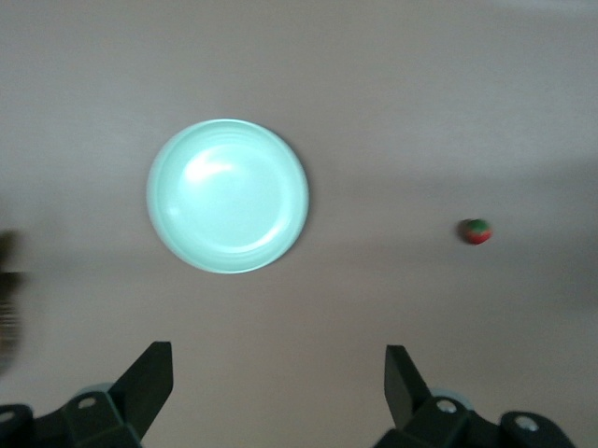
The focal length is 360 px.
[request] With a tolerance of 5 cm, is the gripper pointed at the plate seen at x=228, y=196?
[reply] nope
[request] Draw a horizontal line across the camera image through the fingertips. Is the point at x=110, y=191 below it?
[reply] nope
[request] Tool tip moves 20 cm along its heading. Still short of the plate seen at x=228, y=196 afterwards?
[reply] yep
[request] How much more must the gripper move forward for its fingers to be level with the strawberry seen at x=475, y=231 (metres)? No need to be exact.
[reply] 0.33 m
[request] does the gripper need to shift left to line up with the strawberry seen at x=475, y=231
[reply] nope
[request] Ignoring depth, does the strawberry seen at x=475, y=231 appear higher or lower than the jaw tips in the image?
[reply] higher
